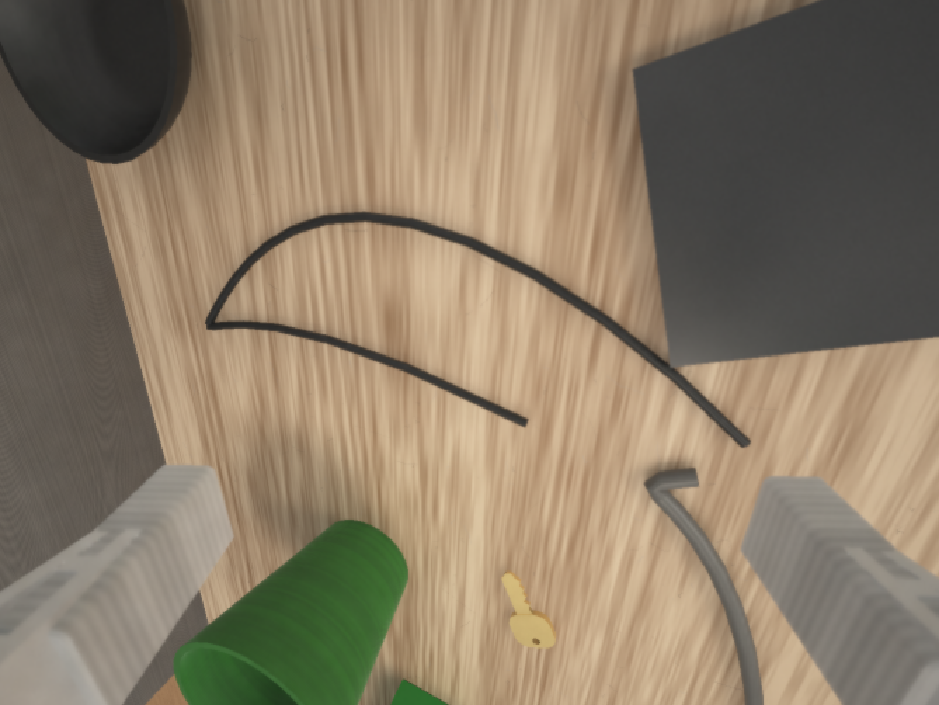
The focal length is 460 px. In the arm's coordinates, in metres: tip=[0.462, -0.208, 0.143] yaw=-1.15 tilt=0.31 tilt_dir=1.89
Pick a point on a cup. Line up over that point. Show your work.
Cup: pixel (296, 645)
Where the gripper would land: (556, 358)
Error right in the image ≈ -0.077 m
Error up in the image ≈ -0.098 m
Image right, in the arm's axes = (cos(yaw), sin(yaw)) = (cos(-1.15), sin(-1.15)) = (0.408, -0.913)
Image up, in the arm's axes = (-sin(yaw), cos(yaw)) = (0.913, 0.408)
Move = error right × image right + error up × image up = -0.077 × (0.408, -0.913) + (-0.098) × (0.913, 0.408) = (-0.121, 0.030) m
New position = tip + move = (0.462, -0.208) + (-0.121, 0.030) = (0.341, -0.178) m
Length of the move = √((-0.121)² + 0.030²) = 0.125 m
Lined up before the move (within 0.02 m)? 0.125 ≥ 0.02, so no
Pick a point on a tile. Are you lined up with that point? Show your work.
Tile: pixel (811, 180)
Where the gripper would land: (556, 358)
Error right in the image ≈ 0.064 m
Error up in the image ≈ 0.060 m
Image right, in the arm's axes = (cos(yaw), sin(yaw)) = (cos(-1.15), sin(-1.15)) = (0.408, -0.913)
Image up, in the arm's axes = (-sin(yaw), cos(yaw)) = (0.913, 0.408)
Move = error right × image right + error up × image up = 0.064 × (0.408, -0.913) + 0.060 × (0.913, 0.408) = (0.081, -0.034) m
New position = tip + move = (0.462, -0.208) + (0.081, -0.034) = (0.543, -0.242) m
Length of the move = √(0.081² + (-0.034)²) = 0.088 m
Lined up (within 0.02 m)? 0.088 ≥ 0.02, so no
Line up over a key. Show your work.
Key: pixel (525, 618)
Where the gripper would land: (556, 358)
Error right in the image ≈ -0.005 m
Error up in the image ≈ -0.134 m
Image right, in the arm's axes = (cos(yaw), sin(yaw)) = (cos(-1.15), sin(-1.15)) = (0.408, -0.913)
Image up, in the arm's axes = (-sin(yaw), cos(yaw)) = (0.913, 0.408)
Move = error right × image right + error up × image up = -0.005 × (0.408, -0.913) + (-0.134) × (0.913, 0.408) = (-0.124, -0.050) m
New position = tip + move = (0.462, -0.208) + (-0.124, -0.050) = (0.338, -0.258) m
Length of the move = √((-0.124)² + (-0.050)²) = 0.134 m
Lined up before the move (within 0.02 m)? 0.134 ≥ 0.02, so no
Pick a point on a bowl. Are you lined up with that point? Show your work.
Bowl: pixel (97, 68)
Where the gripper would land: (556, 358)
Error right in the image ≈ -0.192 m
Error up in the image ≈ 0.104 m
Image right, in the arm's axes = (cos(yaw), sin(yaw)) = (cos(-1.15), sin(-1.15)) = (0.408, -0.913)
Image up, in the arm's axes = (-sin(yaw), cos(yaw)) = (0.913, 0.408)
Move = error right × image right + error up × image up = -0.192 × (0.408, -0.913) + 0.104 × (0.913, 0.408) = (0.017, 0.218) m
New position = tip + move = (0.462, -0.208) + (0.017, 0.218) = (0.479, 0.010) m
Length of the move = √(0.017² + 0.218²) = 0.219 m
Lined up (within 0.02 m)? 0.219 ≥ 0.02, so no
